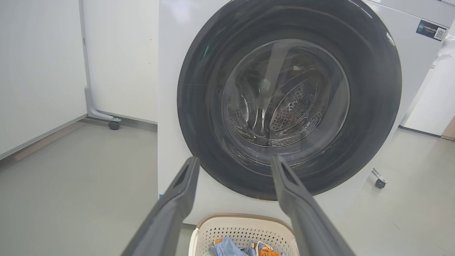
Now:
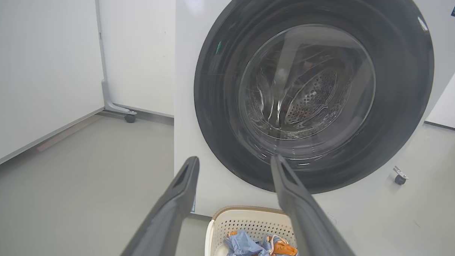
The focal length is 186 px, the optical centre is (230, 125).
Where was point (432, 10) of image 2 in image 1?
[400, 25]
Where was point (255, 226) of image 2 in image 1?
[240, 233]
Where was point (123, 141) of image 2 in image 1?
[106, 149]
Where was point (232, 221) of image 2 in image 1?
[217, 229]
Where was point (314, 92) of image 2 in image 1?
[297, 101]
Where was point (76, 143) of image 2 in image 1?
[55, 151]
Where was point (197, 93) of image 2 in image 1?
[181, 101]
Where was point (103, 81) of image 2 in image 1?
[87, 87]
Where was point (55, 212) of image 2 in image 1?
[32, 224]
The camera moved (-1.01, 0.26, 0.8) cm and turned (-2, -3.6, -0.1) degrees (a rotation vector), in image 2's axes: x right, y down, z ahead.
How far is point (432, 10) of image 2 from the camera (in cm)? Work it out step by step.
Same point in image 1: (400, 25)
Lens distortion: too large to triangulate
Depth ≈ 30.2 cm
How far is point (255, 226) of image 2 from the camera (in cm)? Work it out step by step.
Same point in image 1: (240, 233)
Lens distortion: small
Corrected for the turn = (240, 233) rotated by (2, 3.6, 0.1) degrees = (251, 225)
Shift in x = 251 − 255 = -4 px, too small to triangulate
Depth ≈ 51.7 cm
